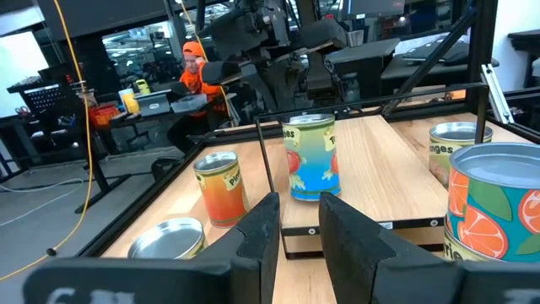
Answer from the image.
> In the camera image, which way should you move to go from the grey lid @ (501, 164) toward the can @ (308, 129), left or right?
left
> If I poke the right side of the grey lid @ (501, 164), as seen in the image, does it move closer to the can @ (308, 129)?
yes
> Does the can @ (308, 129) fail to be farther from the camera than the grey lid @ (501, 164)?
no
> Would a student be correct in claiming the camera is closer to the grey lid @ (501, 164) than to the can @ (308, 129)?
yes
